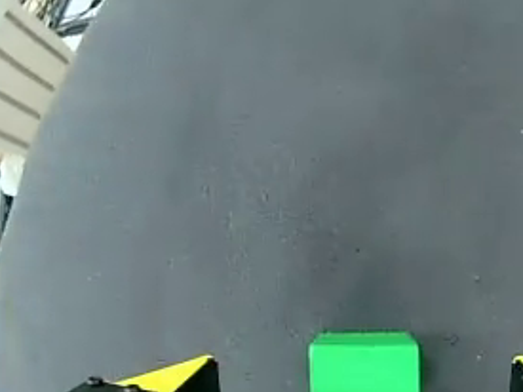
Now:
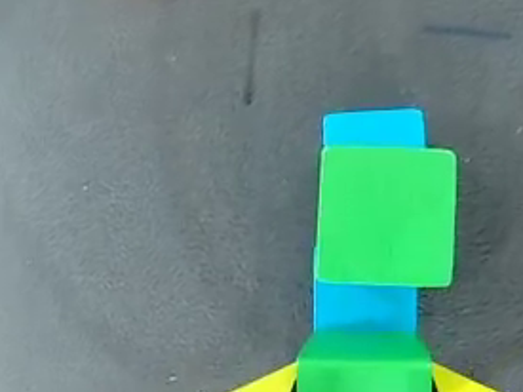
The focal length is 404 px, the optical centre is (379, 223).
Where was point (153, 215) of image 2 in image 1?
out of view
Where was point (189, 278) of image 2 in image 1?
out of view
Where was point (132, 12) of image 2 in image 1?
out of view
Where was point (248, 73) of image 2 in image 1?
out of view
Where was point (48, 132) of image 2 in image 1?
out of view
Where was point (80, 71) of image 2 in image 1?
out of view
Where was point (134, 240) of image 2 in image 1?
out of view
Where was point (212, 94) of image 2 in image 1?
out of view
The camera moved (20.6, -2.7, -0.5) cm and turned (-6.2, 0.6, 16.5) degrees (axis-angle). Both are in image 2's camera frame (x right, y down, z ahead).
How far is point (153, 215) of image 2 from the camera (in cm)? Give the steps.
Match in image 1: out of view, so can't triangulate
Depth by eye ≈ 14.4 cm
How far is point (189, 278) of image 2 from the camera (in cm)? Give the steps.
Match in image 1: out of view, so can't triangulate
Depth by eye ≈ 14.3 cm
